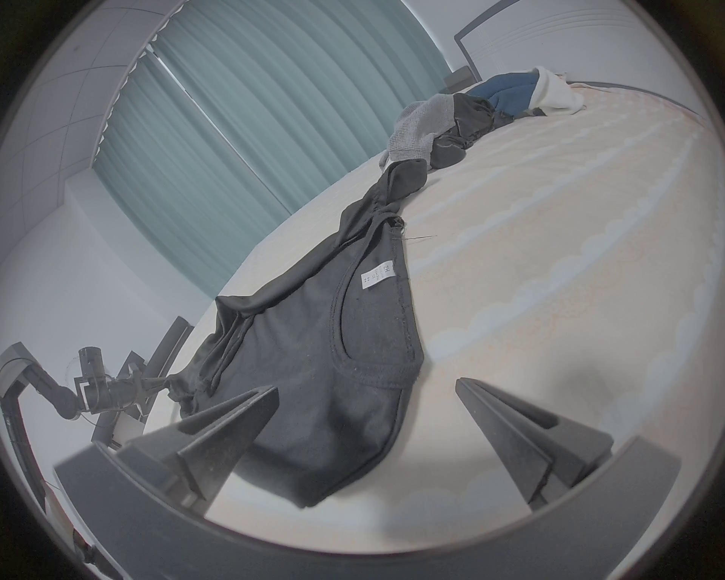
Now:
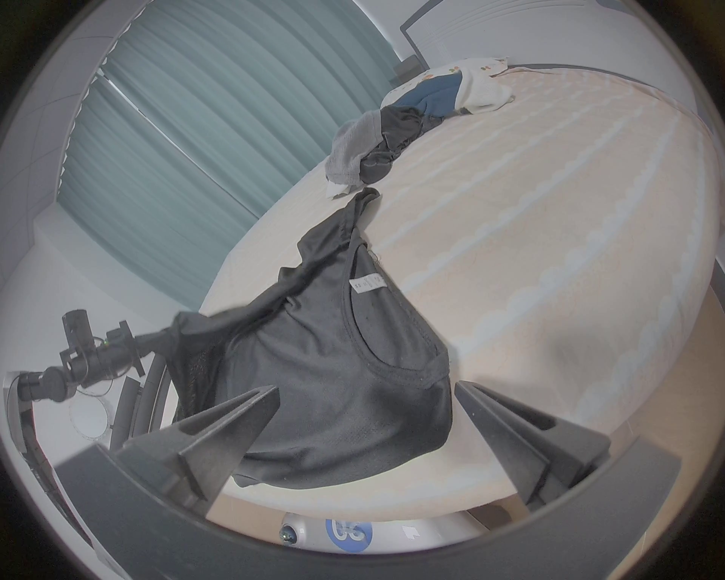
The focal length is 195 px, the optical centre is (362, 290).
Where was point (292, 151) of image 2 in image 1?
[335, 151]
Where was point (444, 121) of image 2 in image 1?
[516, 120]
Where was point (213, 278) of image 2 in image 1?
[236, 268]
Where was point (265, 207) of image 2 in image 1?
[299, 202]
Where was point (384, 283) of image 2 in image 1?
moved
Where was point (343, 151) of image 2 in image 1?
[414, 125]
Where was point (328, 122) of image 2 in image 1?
[375, 125]
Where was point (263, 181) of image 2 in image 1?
[302, 177]
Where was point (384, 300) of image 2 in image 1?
moved
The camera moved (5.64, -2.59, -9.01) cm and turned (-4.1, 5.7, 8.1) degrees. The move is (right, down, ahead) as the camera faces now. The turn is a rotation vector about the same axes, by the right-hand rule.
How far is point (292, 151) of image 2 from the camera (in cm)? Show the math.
In image 1: (335, 151)
Lens distortion: too large to triangulate
Depth ≈ 123.2 cm
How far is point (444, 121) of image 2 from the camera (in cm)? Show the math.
In image 1: (516, 120)
Lens distortion: too large to triangulate
Depth ≈ 36.3 cm
